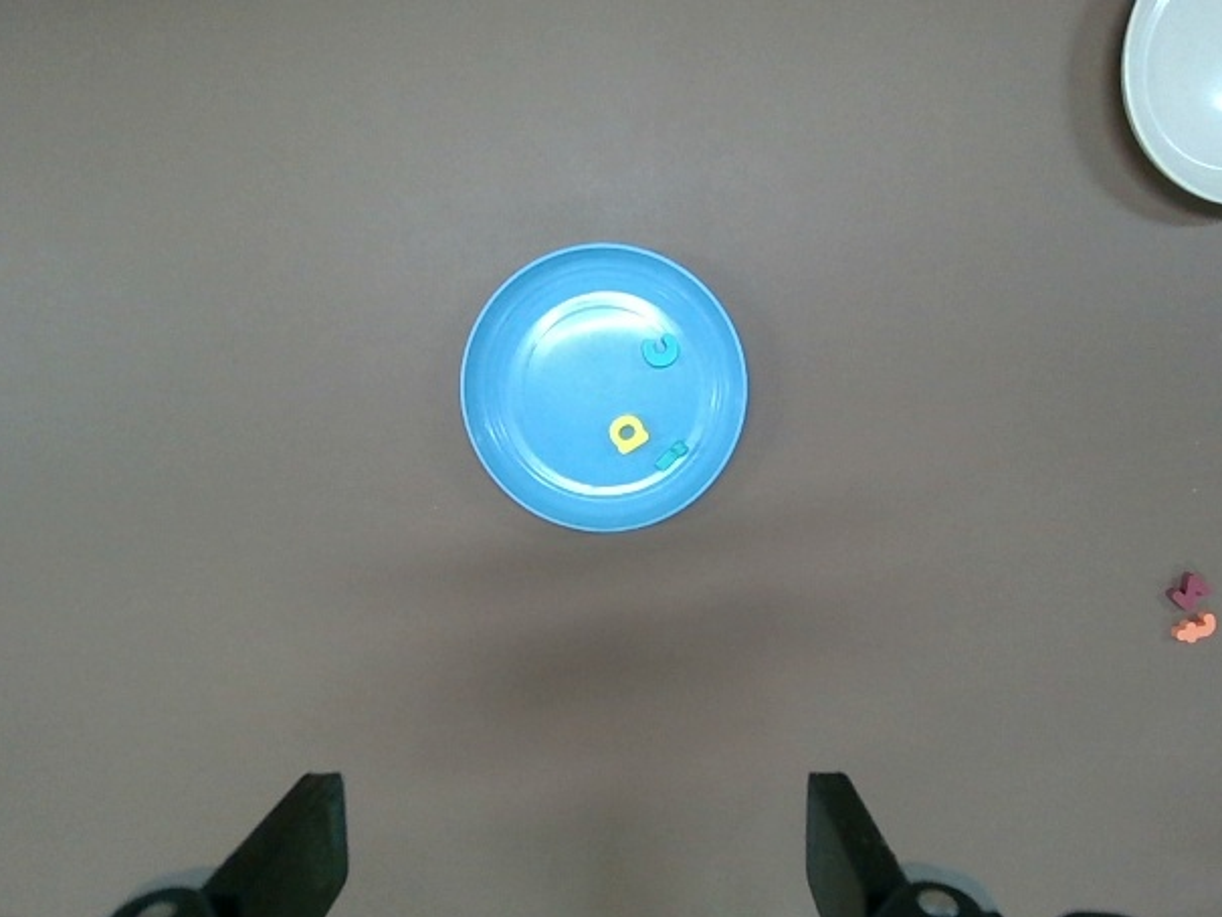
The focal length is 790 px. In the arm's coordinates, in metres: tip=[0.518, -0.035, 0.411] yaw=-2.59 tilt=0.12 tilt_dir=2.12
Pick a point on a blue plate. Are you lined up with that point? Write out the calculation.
Blue plate: pixel (562, 386)
Spot straight below the gripper: (614, 462)
Error right in the image ≈ -0.036 m
Error up in the image ≈ 0.055 m
Image right, in the arm's axes = (cos(yaw), sin(yaw)) = (cos(-2.59), sin(-2.59)) = (-0.852, -0.524)
Image up, in the arm's axes = (-sin(yaw), cos(yaw)) = (0.524, -0.852)
Move = error right · image right + error up · image up = -0.036 · (-0.852, -0.524) + 0.055 · (0.524, -0.852) = (0.059, -0.028) m
Target = tip + move = (0.518, -0.035) + (0.059, -0.028) = (0.577, -0.063) m
Distance to move = √(0.059² + (-0.028)²) = 0.065 m
Lined up (within 0.02 m)? 0.065 ≥ 0.02, so no
